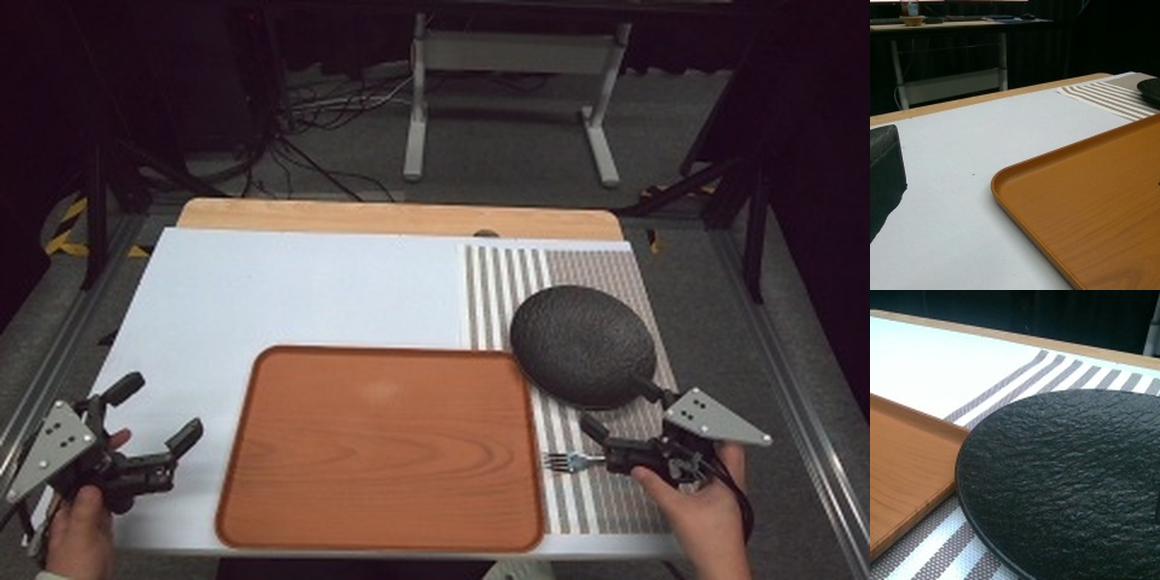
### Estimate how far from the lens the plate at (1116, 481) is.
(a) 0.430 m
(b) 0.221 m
(b) 0.221 m

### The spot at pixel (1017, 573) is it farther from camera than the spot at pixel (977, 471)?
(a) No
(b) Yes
(a) No

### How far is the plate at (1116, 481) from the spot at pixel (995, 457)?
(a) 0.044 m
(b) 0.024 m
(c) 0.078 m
(c) 0.078 m

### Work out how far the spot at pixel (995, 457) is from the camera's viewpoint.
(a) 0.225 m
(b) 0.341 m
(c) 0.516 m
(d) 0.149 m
(a) 0.225 m

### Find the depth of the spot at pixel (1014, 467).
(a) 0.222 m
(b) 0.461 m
(a) 0.222 m

